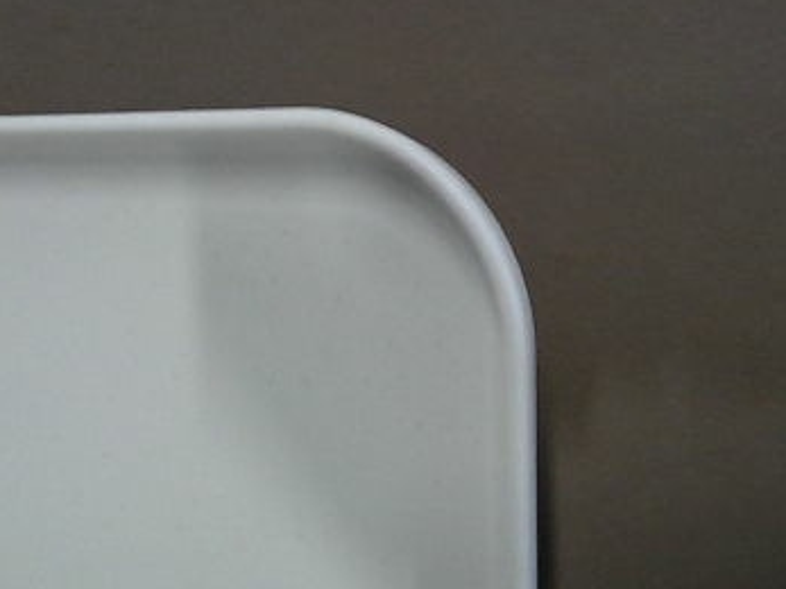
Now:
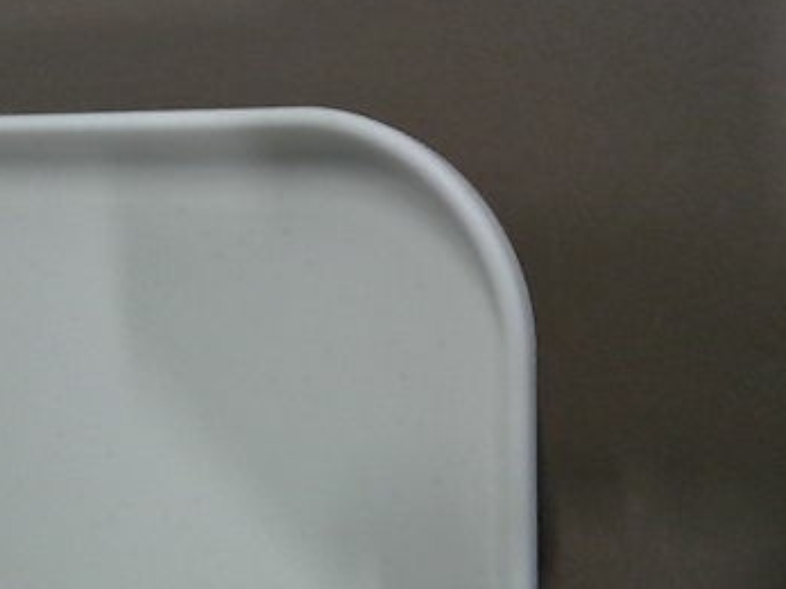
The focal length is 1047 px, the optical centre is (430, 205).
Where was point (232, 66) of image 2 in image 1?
[66, 96]
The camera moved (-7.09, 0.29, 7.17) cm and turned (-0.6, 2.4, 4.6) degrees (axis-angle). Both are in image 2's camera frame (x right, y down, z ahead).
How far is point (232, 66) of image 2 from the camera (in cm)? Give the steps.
In image 1: (66, 96)
Lens distortion: small
Without the rotation = (66, 96) rotated by (0.6, -2.4, -4.6) degrees = (8, 115)
Parallax in x = 8 − 232 = -224 px
Pixels from centre = 8 − 430 = -422 px
Depth = (focal length × move right − pixels from centre × move ahead) / parallax = (1047 × (-7.09) − (-422) × 7.17) / (-224) = (-7423.23 − (-3025.74)) / (-224) = -4397.49 / (-224) = 19.6 cm
